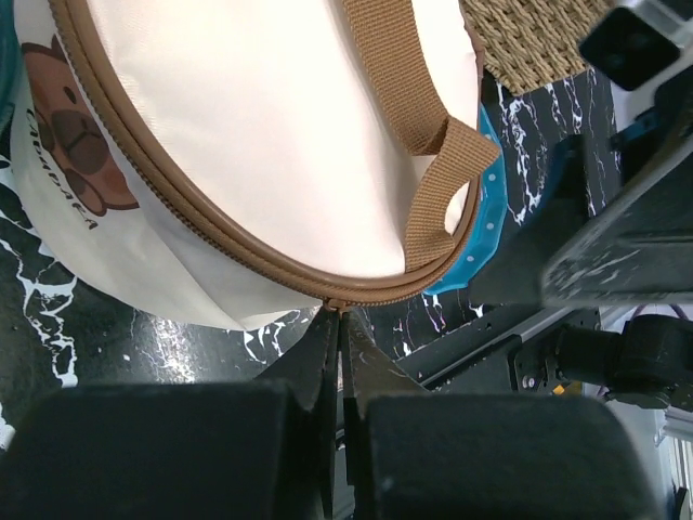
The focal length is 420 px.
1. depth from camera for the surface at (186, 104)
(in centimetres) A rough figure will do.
10
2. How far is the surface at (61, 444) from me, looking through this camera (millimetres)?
32
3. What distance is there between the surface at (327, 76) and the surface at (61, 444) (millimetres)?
115
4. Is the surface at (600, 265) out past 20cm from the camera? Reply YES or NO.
NO.
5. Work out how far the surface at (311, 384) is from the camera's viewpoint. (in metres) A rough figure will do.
0.08
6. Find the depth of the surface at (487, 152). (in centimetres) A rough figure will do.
15
